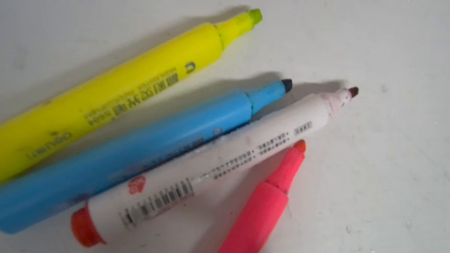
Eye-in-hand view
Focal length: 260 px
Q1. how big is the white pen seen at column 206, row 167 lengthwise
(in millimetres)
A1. Approximately 128 mm.

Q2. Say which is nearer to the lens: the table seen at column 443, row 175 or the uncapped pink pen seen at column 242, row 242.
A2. The uncapped pink pen is the nearer one.

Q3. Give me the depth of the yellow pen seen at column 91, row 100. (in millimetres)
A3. The depth is 89 mm.

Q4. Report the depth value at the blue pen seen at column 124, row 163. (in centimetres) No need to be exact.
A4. About 9 cm.

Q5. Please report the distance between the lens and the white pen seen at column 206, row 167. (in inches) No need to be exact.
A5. The white pen seen at column 206, row 167 sits about 4 in away.

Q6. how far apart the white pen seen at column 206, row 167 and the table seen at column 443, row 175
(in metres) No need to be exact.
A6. That's roughly 0.14 m.

